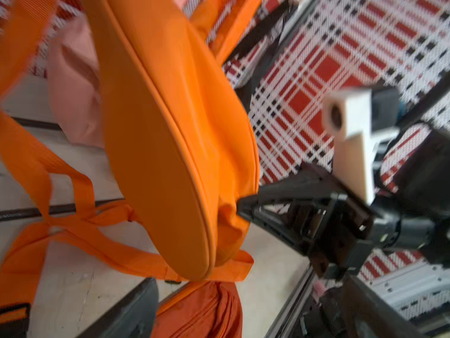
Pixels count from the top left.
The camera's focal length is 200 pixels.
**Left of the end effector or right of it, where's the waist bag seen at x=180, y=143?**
left

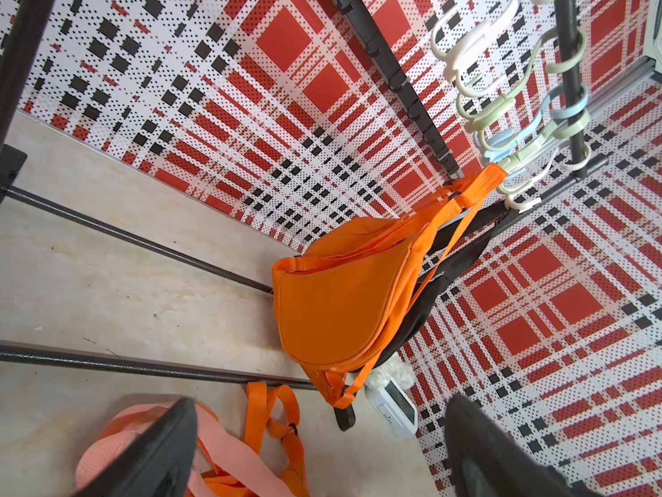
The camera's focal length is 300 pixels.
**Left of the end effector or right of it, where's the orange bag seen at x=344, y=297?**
right

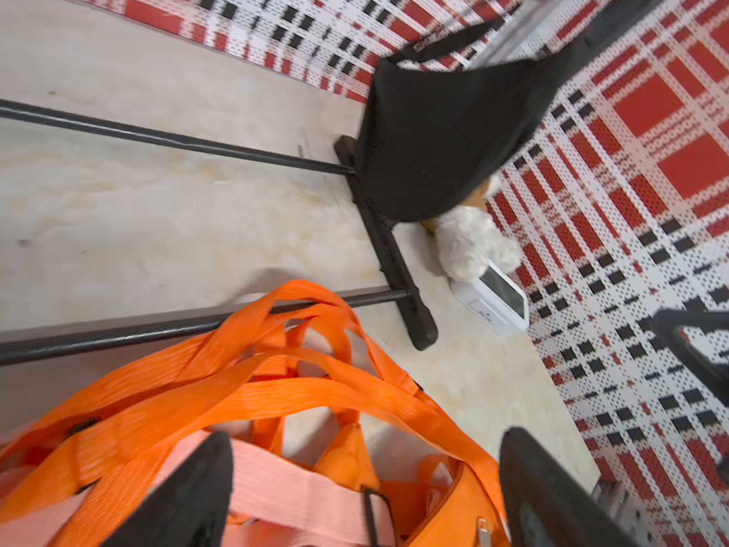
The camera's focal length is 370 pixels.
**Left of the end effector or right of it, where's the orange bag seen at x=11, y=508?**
left

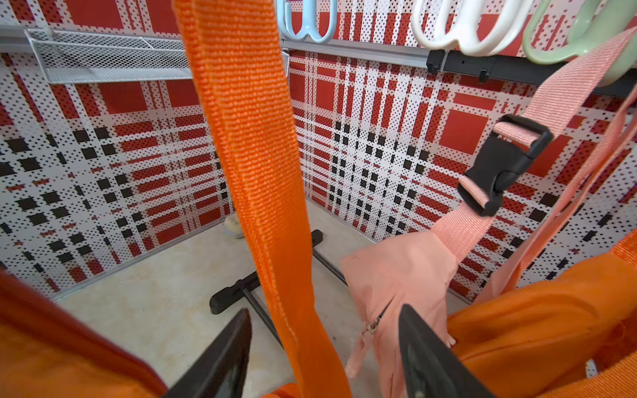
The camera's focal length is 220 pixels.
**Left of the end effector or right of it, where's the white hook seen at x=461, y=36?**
right

